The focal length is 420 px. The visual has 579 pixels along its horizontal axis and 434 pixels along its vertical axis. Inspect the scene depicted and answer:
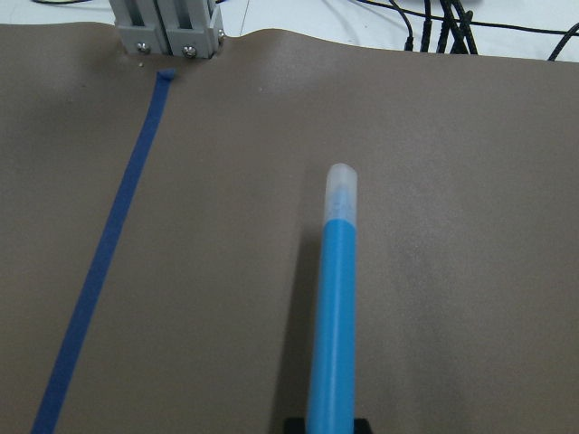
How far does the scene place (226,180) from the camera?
0.827 feet

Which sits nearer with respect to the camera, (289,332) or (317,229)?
(289,332)

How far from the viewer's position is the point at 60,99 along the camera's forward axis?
0.285m

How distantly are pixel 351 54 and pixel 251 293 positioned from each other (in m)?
0.192

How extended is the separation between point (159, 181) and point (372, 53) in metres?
0.179

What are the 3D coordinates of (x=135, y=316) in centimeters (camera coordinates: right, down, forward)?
(-7.8, 5.1, 21.1)

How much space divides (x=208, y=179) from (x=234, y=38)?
126 mm

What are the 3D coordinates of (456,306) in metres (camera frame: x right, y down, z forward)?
(0.085, 0.046, 0.214)

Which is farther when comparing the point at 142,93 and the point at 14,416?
the point at 142,93

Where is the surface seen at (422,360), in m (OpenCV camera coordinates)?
(0.064, 0.070, 0.201)

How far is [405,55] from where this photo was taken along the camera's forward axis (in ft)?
1.002

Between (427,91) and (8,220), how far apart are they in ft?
0.904

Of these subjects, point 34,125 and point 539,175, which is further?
point 34,125

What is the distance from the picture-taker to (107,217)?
0.787ft

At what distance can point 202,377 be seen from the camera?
0.197m

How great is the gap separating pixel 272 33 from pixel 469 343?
9.53 inches

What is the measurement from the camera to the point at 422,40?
403 mm

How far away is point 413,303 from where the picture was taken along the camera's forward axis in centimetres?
21.5

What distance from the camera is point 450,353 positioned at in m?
0.202

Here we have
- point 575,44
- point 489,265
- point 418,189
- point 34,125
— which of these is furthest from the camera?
point 575,44

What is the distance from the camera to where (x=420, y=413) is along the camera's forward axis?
189 millimetres

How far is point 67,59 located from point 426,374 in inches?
12.37

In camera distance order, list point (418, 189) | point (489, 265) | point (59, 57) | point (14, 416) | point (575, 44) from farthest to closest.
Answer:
1. point (575, 44)
2. point (59, 57)
3. point (418, 189)
4. point (489, 265)
5. point (14, 416)
